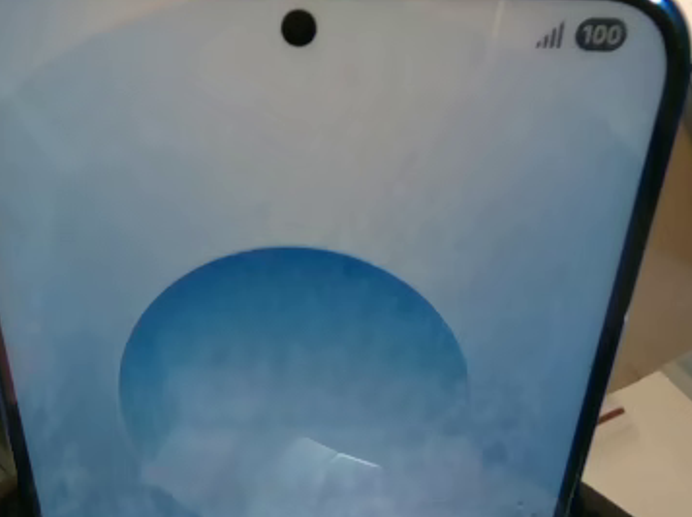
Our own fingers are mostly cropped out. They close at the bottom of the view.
need to line up on the phone at [307, 171], how much each way
Report lengths in mm. Format: JSON Positive means right and up. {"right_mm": 1, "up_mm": 54}
